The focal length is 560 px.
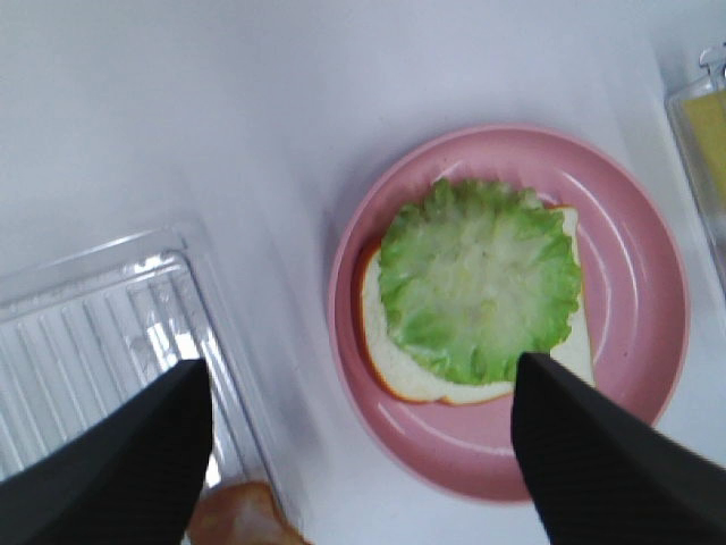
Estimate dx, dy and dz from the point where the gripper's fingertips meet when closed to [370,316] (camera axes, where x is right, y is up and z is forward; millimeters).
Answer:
(5, -4, 173)

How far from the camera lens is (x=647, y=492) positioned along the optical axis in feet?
0.233

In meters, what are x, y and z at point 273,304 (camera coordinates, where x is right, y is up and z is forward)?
(-0.048, -0.032, 0.310)

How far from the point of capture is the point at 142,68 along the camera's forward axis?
29.8 cm

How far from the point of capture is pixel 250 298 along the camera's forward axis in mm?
308

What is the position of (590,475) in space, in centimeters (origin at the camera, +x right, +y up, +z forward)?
(3.6, -3.5, 8.7)

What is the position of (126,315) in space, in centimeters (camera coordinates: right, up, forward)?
(-12.3, -3.5, 29.4)

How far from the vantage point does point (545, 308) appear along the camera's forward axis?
0.307m

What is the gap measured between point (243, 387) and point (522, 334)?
154mm

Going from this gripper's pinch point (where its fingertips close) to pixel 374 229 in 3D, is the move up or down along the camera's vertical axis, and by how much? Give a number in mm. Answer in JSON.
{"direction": "up", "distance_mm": 41}

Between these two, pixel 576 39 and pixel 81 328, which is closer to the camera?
pixel 81 328

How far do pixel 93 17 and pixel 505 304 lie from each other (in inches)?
10.40

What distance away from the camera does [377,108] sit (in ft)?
1.063

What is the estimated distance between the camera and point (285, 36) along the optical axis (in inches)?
12.38

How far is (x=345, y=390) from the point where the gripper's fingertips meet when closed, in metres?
0.171

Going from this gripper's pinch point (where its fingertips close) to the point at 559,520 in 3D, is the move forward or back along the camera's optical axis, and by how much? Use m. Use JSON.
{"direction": "back", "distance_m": 0.021}

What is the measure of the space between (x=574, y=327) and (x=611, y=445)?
252mm

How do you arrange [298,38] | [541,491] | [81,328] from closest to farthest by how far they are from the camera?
[541,491] < [81,328] < [298,38]

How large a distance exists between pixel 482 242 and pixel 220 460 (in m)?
0.183

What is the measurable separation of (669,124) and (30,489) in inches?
15.44

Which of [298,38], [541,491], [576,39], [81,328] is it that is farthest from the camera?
[576,39]

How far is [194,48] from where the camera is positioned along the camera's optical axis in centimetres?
30.4

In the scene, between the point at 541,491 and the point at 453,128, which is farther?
the point at 453,128

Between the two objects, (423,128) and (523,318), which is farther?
(423,128)

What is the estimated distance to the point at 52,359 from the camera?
0.287 meters

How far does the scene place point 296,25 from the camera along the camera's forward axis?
316mm

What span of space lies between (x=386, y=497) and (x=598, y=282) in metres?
0.179
